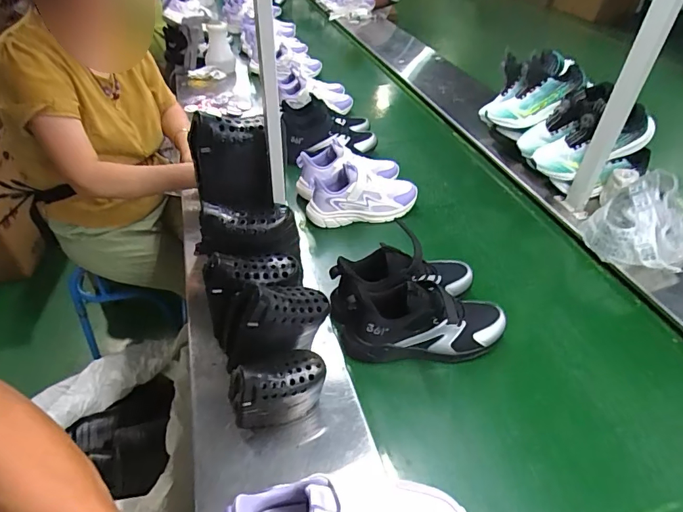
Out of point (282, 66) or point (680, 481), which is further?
point (282, 66)

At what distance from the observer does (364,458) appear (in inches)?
22.57

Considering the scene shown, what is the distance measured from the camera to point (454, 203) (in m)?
1.050

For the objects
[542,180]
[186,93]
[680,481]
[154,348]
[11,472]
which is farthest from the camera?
[186,93]

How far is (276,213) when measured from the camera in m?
0.693

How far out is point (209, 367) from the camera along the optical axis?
26.21 inches

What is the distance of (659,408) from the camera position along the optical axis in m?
0.666

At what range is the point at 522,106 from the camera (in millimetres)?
1045

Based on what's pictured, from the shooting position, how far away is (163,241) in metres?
1.158

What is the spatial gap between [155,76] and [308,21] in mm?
1609

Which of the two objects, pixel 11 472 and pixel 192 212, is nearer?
pixel 11 472

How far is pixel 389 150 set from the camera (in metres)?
1.307

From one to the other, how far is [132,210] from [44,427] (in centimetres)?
87.3

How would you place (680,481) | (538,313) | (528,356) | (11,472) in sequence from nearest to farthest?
(11,472)
(680,481)
(528,356)
(538,313)

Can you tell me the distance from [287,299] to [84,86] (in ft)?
2.399

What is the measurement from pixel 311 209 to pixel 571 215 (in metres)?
0.561

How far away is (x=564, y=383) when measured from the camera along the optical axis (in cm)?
70.0

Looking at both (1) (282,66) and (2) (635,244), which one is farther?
(1) (282,66)

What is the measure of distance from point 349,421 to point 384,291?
0.679 feet

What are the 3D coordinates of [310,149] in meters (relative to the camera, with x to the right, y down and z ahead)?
(-0.081, -0.269, 1.116)

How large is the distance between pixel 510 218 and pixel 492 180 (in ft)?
0.507

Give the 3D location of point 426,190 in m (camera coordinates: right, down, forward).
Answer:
(0.203, -0.157, 1.073)

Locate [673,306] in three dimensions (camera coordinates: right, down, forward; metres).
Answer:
(0.559, 0.086, 0.777)
